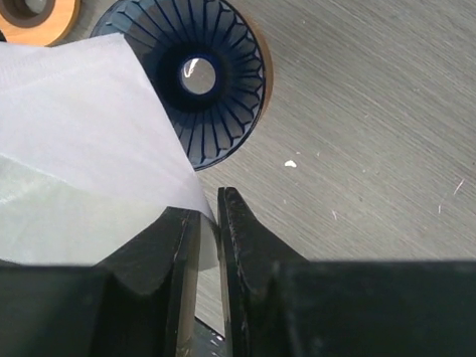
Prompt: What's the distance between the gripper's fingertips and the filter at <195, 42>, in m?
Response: It's 0.143 meters.

